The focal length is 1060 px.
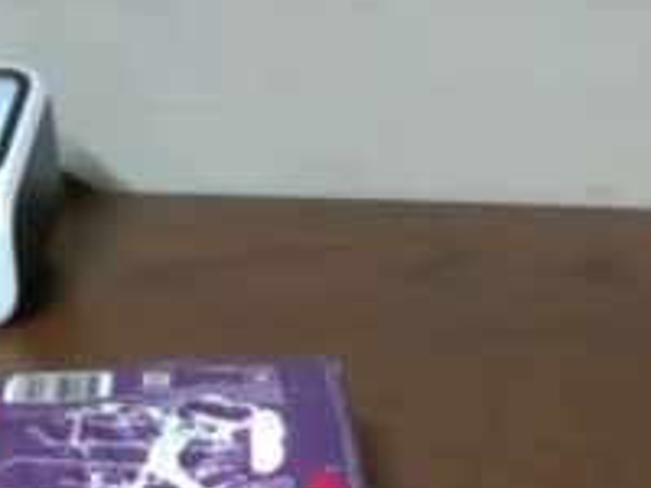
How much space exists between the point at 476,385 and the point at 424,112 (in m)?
0.200

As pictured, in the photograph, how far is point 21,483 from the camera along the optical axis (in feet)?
0.963

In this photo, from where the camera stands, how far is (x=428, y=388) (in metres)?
0.436

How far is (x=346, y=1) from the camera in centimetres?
56.9

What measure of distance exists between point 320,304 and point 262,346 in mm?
46

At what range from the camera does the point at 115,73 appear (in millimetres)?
597

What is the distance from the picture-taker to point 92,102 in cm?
60.5

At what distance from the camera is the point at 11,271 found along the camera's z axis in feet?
1.539

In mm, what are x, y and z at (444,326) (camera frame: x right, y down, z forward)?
(56, 39, 481)

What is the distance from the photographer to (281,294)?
0.513 m

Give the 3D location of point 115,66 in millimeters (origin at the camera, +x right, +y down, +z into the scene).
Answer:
(-111, -93, 595)

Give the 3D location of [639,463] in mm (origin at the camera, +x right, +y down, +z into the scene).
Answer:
(119, 83, 385)

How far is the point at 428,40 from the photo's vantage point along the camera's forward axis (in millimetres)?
573

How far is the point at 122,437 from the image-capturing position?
0.312 meters
